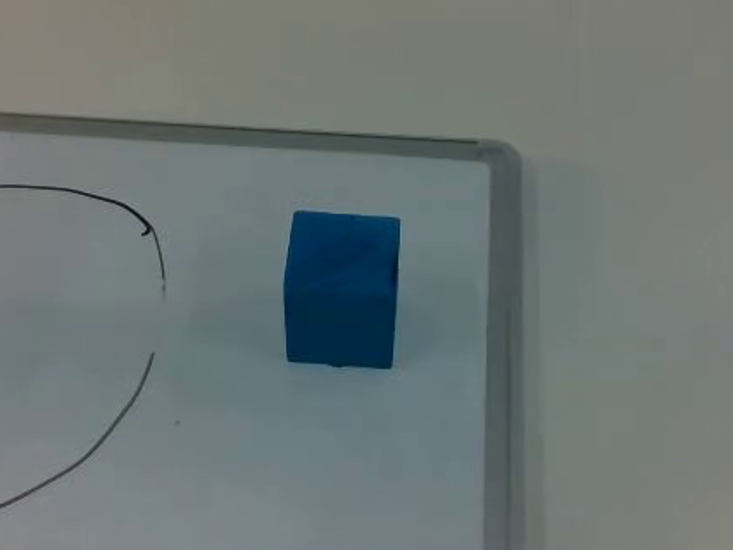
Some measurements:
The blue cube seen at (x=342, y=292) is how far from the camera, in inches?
About 17.4 inches.
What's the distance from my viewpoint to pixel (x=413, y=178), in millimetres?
About 572 millimetres.
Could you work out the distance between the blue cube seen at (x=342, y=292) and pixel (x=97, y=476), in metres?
About 0.128 metres.
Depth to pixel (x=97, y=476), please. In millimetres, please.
About 433 millimetres.
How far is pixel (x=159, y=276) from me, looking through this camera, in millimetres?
About 516 millimetres.
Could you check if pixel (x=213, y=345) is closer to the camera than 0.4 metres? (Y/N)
N.
